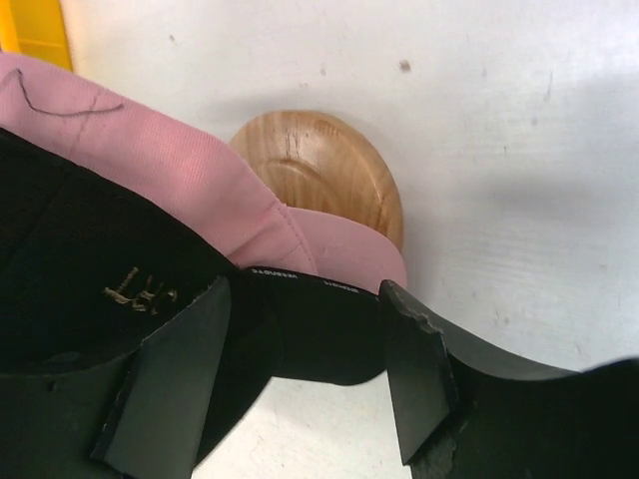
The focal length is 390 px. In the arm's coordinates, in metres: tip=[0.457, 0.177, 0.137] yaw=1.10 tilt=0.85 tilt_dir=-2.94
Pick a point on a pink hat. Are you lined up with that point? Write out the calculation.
Pink hat: at (185, 170)
Going straight down, the gripper lands at: (381, 251)
Offset right in the picture ~ -0.043 m
Offset up in the picture ~ 0.043 m
Picture right, in the arm's axes = (cos(yaw), sin(yaw)) = (cos(1.10), sin(1.10)) = (0.454, 0.891)
Picture up, in the arm's axes = (-sin(yaw), cos(yaw)) = (-0.891, 0.454)
Move = offset right * picture right + offset up * picture up = -0.043 * (0.454, 0.891) + 0.043 * (-0.891, 0.454) = (-0.058, -0.019) m
Target = tip + move = (0.457, 0.177) + (-0.058, -0.019) = (0.399, 0.158) m
Length of the move = sqrt((-0.058)**2 + (-0.019)**2) = 0.061 m
Lined up (within 0.02 m)? 0.061 >= 0.02, so no
